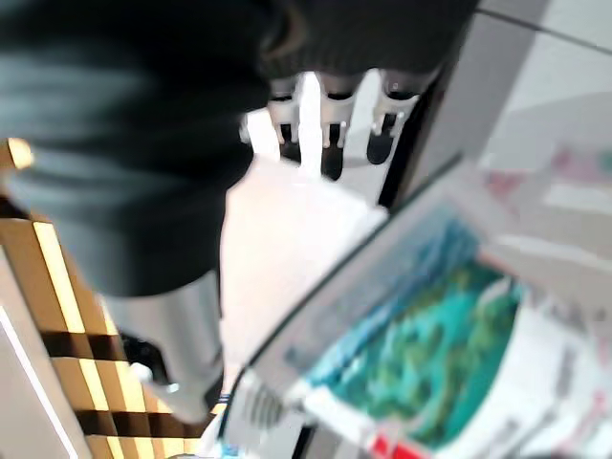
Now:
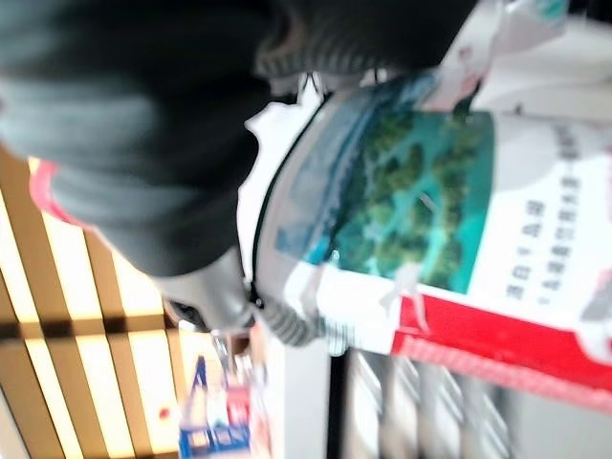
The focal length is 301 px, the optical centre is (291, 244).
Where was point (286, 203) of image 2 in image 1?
moved
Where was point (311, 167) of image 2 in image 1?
moved
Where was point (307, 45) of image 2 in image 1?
on the gripper
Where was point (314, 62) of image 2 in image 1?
on the gripper
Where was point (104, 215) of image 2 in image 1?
moved
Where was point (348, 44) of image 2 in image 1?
on the gripper
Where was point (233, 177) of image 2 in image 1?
on the gripper
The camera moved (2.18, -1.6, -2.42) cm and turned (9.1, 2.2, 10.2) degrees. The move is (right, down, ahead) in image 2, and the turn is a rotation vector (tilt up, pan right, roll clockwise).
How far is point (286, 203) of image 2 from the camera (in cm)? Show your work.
Match in image 1: it moved, so can't triangulate
Estimated depth ≈ 9.0 cm
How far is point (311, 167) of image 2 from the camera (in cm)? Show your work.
Match in image 1: it moved, so can't triangulate
Estimated depth ≈ 8.9 cm
